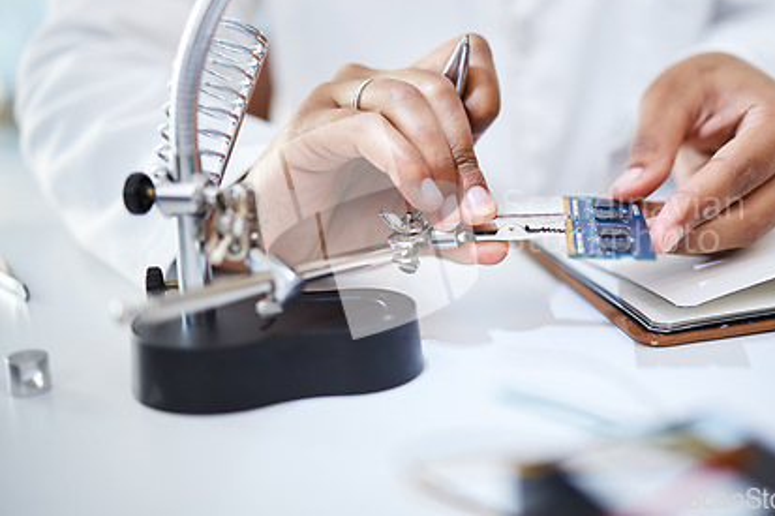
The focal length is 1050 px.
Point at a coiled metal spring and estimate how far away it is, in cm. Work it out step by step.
Position in the image: (222, 94)
Opposite edges: (201, 167), (248, 25)
Size in the image = sqrt((248 - 201)**2 + (167 - 25)**2) = 150 px
Actual size ~ 6.2 cm
Distance from the camera = focal length * actual size / size in the image = 1050 * 6.2 / 150 = 43.4 cm
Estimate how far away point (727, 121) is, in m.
0.557
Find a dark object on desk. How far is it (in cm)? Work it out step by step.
Position in the image: (276, 353)
Opposite edges: (134, 372), (419, 334)
Size in the image = sqrt((419 - 134)**2 + (372 - 334)**2) = 288 px
Actual size ~ 11.2 cm
Distance from the camera = focal length * actual size / size in the image = 1050 * 11.2 / 288 = 40.8 cm
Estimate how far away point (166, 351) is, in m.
0.396
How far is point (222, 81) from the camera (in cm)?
42.8
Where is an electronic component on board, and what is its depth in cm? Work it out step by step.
Position in the image: (607, 229)
Opposite edges: (567, 218), (653, 246)
Size in the image = sqrt((653 - 567)**2 + (246 - 218)**2) = 90 px
Actual size ~ 4.0 cm
Distance from the camera = focal length * actual size / size in the image = 1050 * 4.0 / 90 = 46.7 cm
